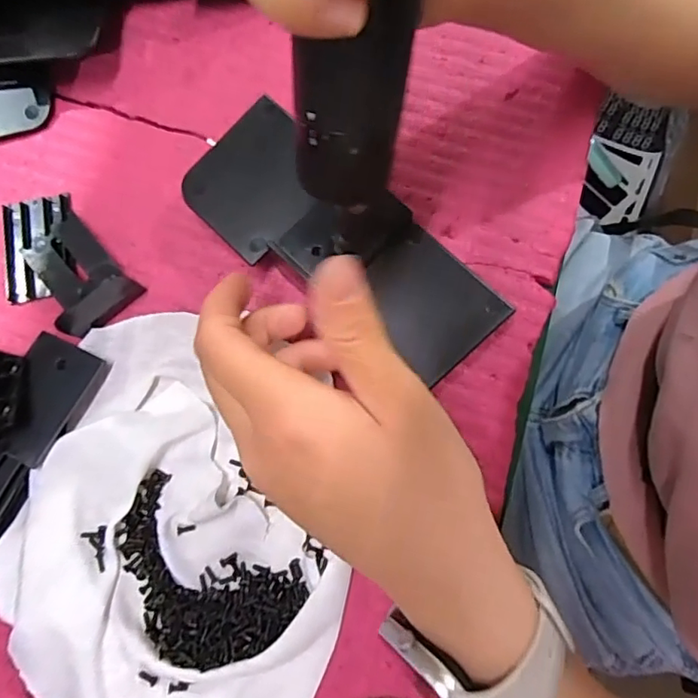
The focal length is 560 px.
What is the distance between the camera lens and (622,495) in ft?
1.230

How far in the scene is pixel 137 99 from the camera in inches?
11.74

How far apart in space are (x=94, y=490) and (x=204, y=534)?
54mm

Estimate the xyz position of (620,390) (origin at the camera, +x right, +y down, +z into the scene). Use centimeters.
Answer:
(18.3, 2.6, 38.4)

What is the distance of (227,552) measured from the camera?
26.4 cm

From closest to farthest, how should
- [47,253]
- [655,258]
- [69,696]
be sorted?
[69,696]
[47,253]
[655,258]

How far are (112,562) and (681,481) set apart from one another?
0.276 meters

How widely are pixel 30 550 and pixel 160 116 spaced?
0.224 m

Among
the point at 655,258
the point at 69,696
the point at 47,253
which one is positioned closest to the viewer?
the point at 69,696

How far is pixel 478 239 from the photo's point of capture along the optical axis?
0.932 feet

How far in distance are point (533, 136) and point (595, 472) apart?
240 millimetres

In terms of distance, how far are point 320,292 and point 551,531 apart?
374 millimetres

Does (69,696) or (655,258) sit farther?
(655,258)

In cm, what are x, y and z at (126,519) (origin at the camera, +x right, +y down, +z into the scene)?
(-10.2, 7.6, 26.4)

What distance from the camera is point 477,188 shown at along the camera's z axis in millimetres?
289

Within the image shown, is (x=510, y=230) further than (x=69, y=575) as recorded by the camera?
Yes

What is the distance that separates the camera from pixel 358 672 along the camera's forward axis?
10.19 inches

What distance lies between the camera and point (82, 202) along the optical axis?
0.949ft

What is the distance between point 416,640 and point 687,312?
21.0 centimetres

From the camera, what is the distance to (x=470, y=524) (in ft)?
0.635

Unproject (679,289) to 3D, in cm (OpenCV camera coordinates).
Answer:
(22.9, -4.3, 38.7)

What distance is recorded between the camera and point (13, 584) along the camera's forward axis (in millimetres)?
252

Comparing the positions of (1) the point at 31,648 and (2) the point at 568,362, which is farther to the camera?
(2) the point at 568,362
